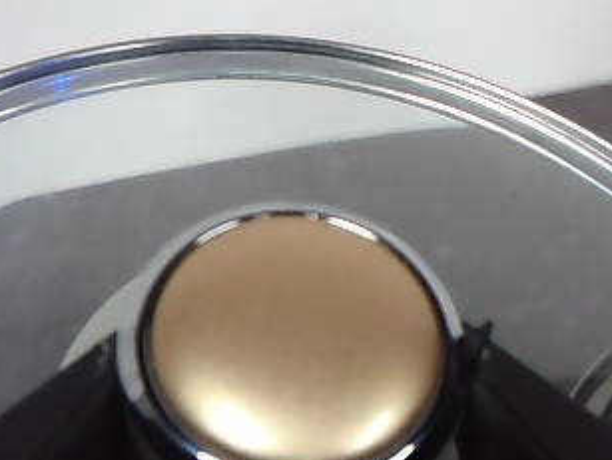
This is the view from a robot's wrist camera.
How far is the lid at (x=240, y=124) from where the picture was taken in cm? about 87.6 centimetres
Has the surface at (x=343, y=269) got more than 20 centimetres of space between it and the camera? no
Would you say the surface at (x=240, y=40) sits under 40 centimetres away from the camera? yes
